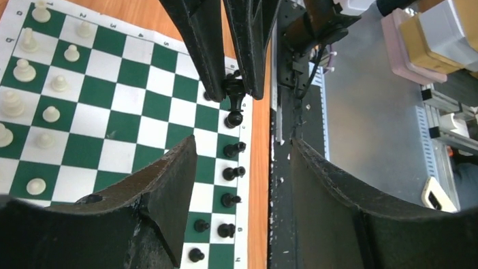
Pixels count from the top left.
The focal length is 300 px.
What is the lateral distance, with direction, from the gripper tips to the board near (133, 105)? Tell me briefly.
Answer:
Estimate: 144 mm to the left.
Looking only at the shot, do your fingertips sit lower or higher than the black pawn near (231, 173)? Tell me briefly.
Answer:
In the shot, the fingertips appear higher than the black pawn near (231, 173).
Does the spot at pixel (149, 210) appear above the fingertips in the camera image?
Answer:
No.
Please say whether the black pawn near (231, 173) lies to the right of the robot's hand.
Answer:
No
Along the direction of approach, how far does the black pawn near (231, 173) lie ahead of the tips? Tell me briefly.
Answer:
105 mm forward.
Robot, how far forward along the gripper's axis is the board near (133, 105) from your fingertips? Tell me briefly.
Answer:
It's 159 mm.
